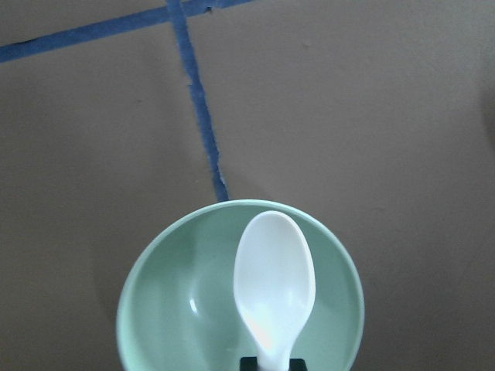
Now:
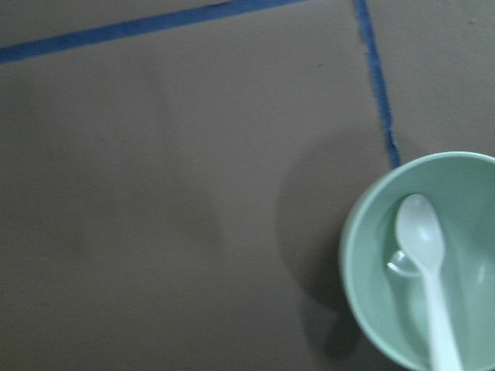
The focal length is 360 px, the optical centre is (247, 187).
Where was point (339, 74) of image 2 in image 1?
[160, 108]
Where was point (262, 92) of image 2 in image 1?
[77, 130]
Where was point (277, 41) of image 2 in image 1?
[89, 76]
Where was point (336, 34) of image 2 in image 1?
[154, 66]
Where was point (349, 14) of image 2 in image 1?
[167, 44]
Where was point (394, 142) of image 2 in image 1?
[221, 178]
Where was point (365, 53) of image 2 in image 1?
[187, 85]
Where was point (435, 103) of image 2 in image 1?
[267, 135]
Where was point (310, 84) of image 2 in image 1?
[129, 120]
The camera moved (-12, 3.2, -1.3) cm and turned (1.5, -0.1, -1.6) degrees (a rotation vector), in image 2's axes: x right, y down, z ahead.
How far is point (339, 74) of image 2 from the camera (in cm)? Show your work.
Match in image 1: (160, 108)
Lens distortion: small
Without the rotation = (160, 108) rotated by (-1.5, 0.1, 1.6) degrees = (163, 115)
Shift in x = 163 - 339 = -176 px
Pixels from centre = 163 - 247 = -84 px
Depth = (focal length * move right - pixels from centre * move ahead) / shift = (360 * (-12) - (-84) * (-1.3)) / (-176) = (-4320 - 109.2) / (-176) = -4429.2 / (-176) = 25.2 cm
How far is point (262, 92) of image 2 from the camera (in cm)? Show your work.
Match in image 1: (77, 130)
Lens distortion: small
Without the rotation = (77, 130) rotated by (-1.5, 0.1, 1.6) degrees = (80, 135)
Shift in x = 80 - 262 = -182 px
Pixels from centre = 80 - 247 = -167 px
Depth = (focal length * move right - pixels from centre * move ahead) / shift = (360 * (-12) - (-167) * (-1.3)) / (-182) = (-4320 - 217.1) / (-182) = -4537.1 / (-182) = 24.9 cm
